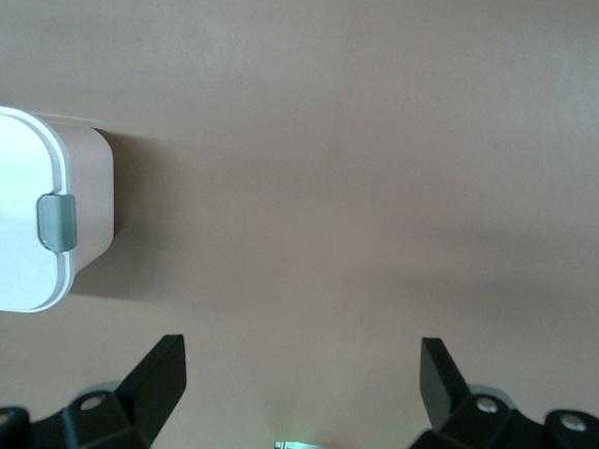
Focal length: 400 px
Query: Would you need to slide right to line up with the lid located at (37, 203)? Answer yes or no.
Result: No
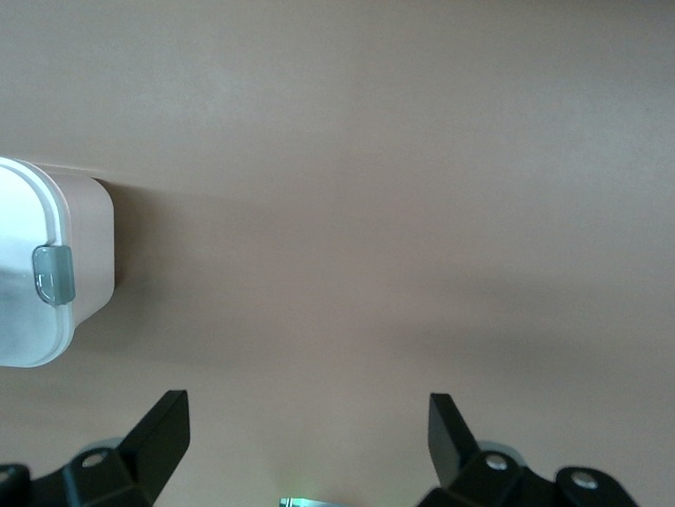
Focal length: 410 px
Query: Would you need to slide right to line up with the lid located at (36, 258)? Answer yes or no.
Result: No
